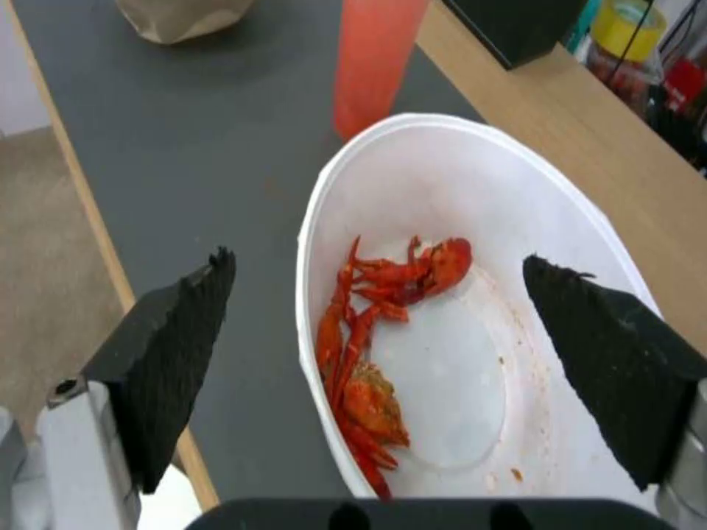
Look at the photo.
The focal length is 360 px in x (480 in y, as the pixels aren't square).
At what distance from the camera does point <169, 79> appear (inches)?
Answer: 14.2 inches
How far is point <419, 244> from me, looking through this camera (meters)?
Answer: 0.327 meters
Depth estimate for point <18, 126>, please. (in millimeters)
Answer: 1093 millimeters
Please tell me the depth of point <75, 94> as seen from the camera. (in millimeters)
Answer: 329 millimeters
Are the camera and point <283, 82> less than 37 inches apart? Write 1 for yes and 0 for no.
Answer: 1
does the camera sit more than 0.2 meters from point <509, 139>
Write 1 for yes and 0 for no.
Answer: 1
